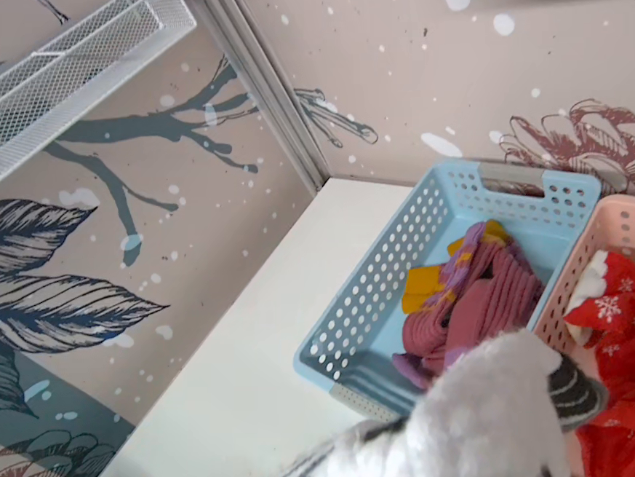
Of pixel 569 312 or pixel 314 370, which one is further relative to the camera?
pixel 314 370

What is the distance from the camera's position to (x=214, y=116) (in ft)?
2.511

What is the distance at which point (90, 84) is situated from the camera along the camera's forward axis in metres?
0.591

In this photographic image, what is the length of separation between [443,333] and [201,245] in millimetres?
451

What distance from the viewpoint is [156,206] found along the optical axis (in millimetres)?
726

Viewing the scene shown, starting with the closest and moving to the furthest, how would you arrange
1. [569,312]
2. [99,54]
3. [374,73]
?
[569,312], [99,54], [374,73]

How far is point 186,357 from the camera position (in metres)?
0.787

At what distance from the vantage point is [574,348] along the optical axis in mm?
438

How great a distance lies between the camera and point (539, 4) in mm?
469

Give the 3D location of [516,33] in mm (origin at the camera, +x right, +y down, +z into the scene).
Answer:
(218, -209, 506)

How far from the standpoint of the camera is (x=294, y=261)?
0.743 metres

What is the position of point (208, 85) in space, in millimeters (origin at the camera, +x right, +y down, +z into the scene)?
(-152, -209, 751)

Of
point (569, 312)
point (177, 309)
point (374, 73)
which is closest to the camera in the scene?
point (569, 312)

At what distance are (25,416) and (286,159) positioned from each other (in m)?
0.486

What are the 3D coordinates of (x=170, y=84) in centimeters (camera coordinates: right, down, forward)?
(-19.4, -19.8, 71.5)

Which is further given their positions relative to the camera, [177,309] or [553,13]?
[177,309]

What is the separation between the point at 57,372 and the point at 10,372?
0.157ft

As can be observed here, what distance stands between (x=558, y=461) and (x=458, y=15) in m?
0.536

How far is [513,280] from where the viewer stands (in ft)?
1.500

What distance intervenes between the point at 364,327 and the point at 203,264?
0.328 metres

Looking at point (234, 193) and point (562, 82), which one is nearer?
point (562, 82)

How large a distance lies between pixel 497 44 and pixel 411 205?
7.74 inches

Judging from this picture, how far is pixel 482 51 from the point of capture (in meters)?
0.546
